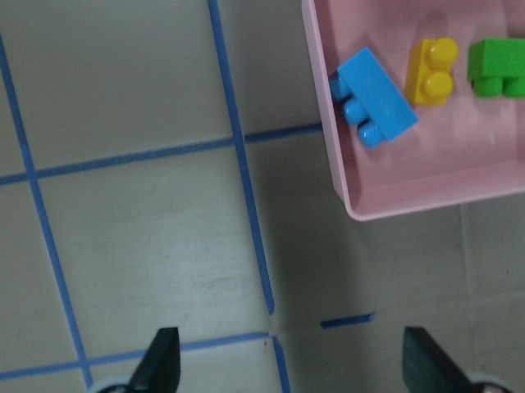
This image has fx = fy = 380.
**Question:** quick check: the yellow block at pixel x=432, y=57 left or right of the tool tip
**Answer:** For the yellow block at pixel x=432, y=57, it's right.

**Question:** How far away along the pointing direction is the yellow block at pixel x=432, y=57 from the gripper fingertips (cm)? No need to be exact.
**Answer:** Still 24cm.

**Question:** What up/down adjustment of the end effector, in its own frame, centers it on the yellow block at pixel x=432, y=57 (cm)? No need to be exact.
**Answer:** The gripper should go 17cm up.

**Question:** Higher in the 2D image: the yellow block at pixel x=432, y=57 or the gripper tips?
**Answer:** In the 2D image, the yellow block at pixel x=432, y=57 appears higher than the gripper tips.

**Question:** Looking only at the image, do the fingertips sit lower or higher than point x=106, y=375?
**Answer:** In the image, the fingertips appear higher than point x=106, y=375.

